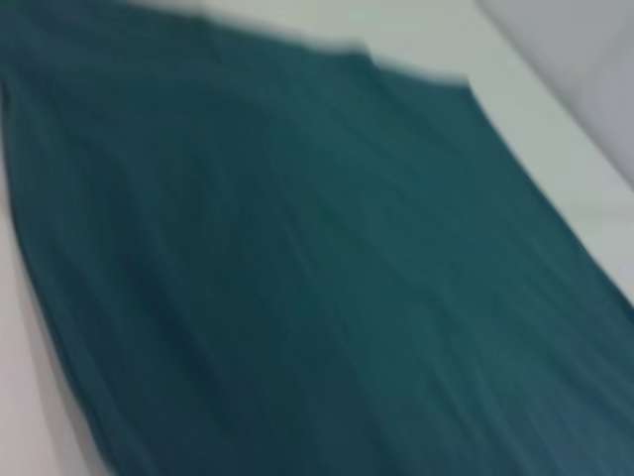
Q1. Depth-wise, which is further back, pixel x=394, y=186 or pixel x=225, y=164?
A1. Pixel x=394, y=186.

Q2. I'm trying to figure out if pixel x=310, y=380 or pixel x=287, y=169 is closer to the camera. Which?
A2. Pixel x=310, y=380.

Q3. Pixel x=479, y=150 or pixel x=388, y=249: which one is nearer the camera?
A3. Pixel x=388, y=249.

